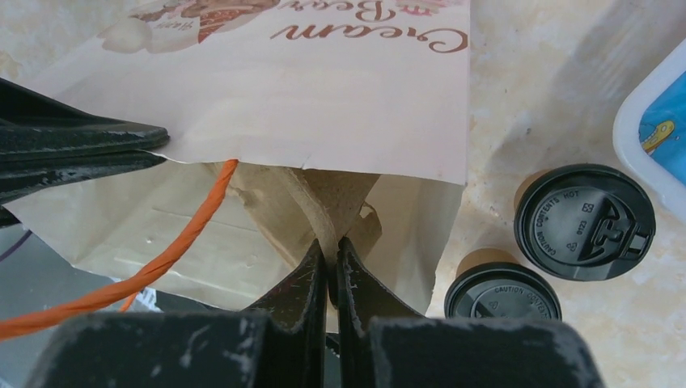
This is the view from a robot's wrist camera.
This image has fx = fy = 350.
Estimate the distance between the camera and the spot at x=647, y=343.
1: 646 mm
2: 346 mm
2
Estimate the distance between the camera and the paper bag at x=323, y=97.
1: 117 mm
2: 72 mm
1
Estimate the distance between the camera and the spot at x=552, y=295.
1: 273 mm
2: 149 mm
3: 500 mm
1
